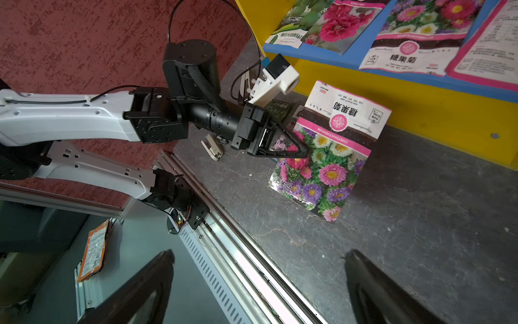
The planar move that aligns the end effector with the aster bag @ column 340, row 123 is 12.4 centimetres right and 1.1 centimetres up.
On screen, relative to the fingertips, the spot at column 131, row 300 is lower.
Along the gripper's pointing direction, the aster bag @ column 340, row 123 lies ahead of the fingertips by 20.1 centimetres.
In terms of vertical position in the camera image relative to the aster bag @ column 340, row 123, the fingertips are further down.
